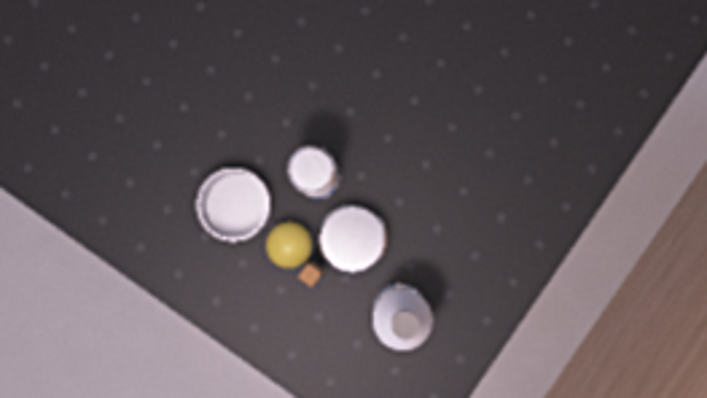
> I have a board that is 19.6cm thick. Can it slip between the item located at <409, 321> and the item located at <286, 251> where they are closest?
no
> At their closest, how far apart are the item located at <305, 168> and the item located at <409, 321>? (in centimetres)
about 13.8cm
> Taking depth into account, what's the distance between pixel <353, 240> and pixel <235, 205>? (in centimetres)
about 16.2cm
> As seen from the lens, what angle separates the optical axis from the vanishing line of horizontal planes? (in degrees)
about 87°
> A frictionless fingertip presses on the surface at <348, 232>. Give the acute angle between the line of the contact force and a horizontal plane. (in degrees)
about 90°
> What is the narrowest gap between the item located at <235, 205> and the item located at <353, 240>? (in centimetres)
about 6.6cm
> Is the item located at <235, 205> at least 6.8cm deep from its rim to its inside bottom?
no
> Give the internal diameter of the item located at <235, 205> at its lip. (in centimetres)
about 8.3cm
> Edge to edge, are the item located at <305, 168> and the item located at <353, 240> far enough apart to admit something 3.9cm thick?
no
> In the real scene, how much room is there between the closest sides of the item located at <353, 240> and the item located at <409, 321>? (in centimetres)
about 3.3cm
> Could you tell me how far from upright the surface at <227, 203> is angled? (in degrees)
about 89°
